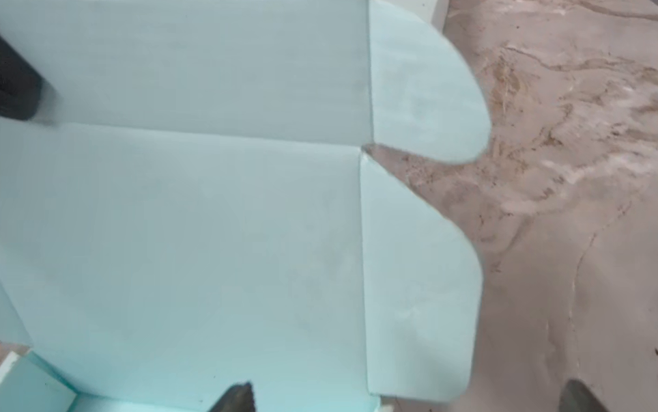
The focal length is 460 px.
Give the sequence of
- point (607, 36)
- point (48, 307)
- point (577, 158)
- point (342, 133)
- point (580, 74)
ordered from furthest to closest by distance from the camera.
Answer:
point (607, 36), point (580, 74), point (577, 158), point (48, 307), point (342, 133)

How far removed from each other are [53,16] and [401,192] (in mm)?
98

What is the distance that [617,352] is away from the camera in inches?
8.42

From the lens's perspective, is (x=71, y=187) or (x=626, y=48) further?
(x=626, y=48)

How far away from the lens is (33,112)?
14.4 cm

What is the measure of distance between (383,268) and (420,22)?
0.232 feet

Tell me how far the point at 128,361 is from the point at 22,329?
0.041m

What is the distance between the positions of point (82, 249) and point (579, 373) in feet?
0.695

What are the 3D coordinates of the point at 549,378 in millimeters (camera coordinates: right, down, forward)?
(104, 75, 213)

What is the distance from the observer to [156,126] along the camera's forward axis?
5.43 inches

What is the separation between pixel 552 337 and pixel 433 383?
0.325 feet

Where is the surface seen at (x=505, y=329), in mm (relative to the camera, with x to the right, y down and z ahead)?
(91, 58, 230)

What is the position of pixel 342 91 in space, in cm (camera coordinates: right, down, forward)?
(0.4, -2.7, 11.4)

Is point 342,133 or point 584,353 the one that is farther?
point 584,353

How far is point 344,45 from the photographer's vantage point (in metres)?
0.107

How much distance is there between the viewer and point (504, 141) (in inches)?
11.99

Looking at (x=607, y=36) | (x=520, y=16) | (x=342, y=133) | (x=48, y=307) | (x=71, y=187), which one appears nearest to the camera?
(x=342, y=133)

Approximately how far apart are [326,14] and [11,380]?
19.6 cm

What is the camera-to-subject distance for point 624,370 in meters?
0.209

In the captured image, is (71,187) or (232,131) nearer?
(232,131)

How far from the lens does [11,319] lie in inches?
8.06

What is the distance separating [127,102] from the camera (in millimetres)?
136

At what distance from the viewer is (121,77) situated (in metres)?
0.131
